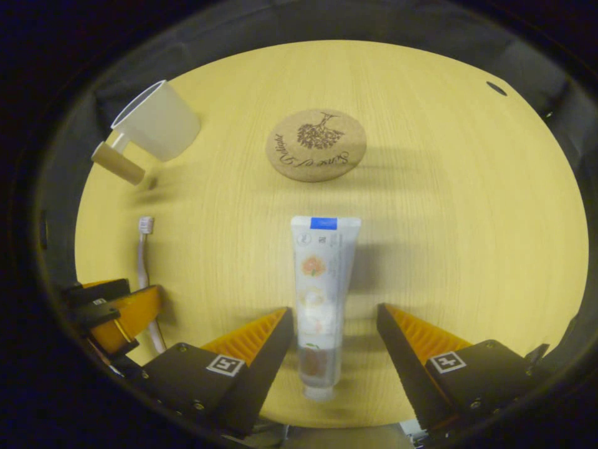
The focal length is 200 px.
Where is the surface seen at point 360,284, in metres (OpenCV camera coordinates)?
(0.045, 0.051, 0.138)

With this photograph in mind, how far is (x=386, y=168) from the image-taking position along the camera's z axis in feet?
0.503

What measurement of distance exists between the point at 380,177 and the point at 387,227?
49 millimetres

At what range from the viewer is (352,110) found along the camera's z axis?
174mm

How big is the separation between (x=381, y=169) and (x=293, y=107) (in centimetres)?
13.0

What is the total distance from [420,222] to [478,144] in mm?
141

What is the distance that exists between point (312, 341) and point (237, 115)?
0.271 m

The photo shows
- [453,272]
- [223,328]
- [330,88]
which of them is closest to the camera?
[453,272]

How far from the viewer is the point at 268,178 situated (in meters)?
0.173

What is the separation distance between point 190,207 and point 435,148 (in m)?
0.254

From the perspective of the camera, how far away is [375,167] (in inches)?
6.12

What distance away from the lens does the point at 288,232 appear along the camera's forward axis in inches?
6.25

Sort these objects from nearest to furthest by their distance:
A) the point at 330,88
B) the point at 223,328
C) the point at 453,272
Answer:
the point at 453,272 → the point at 223,328 → the point at 330,88

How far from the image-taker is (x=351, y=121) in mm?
168

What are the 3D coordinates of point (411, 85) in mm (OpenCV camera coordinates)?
(133, -212, 170)

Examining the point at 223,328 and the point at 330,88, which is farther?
the point at 330,88

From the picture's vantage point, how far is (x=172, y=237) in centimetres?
18.4

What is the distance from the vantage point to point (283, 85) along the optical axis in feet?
0.675

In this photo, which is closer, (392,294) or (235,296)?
(392,294)

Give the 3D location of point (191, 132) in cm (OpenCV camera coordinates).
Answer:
(-13.8, -12.5, 19.6)

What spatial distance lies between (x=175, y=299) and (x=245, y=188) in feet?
0.495

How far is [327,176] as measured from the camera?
0.523ft

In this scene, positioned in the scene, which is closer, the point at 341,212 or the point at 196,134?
the point at 341,212
